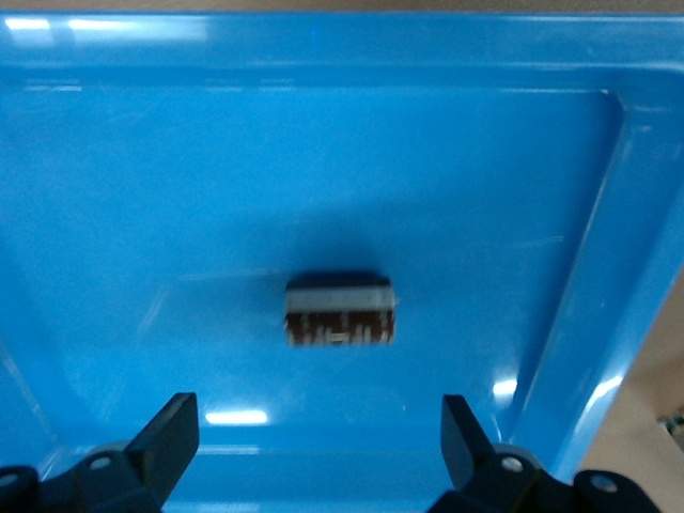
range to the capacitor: 6.9 in
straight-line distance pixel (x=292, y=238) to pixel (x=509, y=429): 7.3 in
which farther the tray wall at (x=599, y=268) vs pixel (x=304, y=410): pixel (x=304, y=410)
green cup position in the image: no green cup in this image
